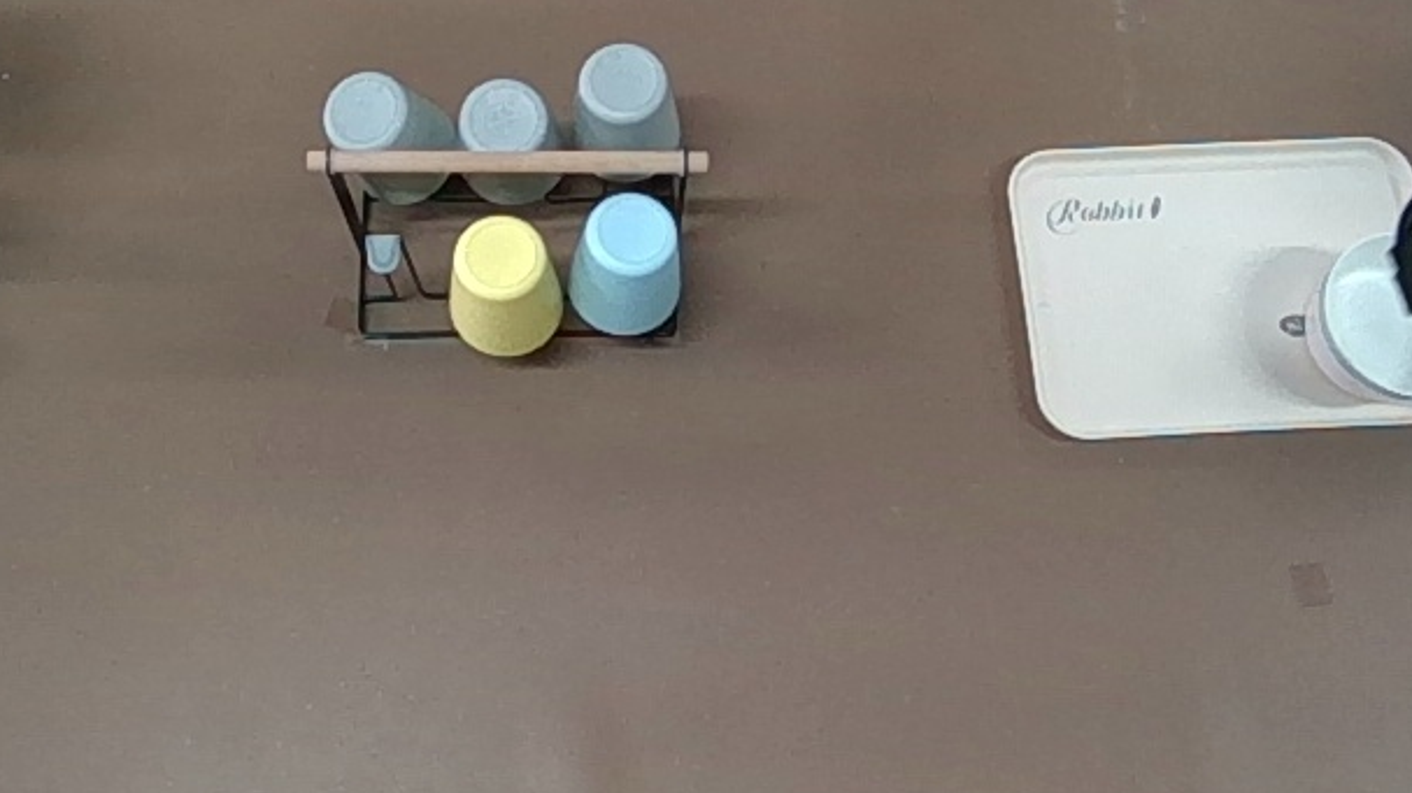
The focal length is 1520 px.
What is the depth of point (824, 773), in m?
1.01
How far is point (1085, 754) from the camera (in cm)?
101.2
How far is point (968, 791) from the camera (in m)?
1.00
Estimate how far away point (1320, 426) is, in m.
1.08
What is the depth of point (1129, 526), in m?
1.06
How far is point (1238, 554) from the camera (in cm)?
105.3
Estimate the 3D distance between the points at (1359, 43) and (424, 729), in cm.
87.7
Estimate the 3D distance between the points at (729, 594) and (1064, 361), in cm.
29.8
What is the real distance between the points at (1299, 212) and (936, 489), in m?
0.35
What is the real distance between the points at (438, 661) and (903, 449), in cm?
35.8
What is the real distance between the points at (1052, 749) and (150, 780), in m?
0.60
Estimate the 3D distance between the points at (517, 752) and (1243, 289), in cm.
62.1
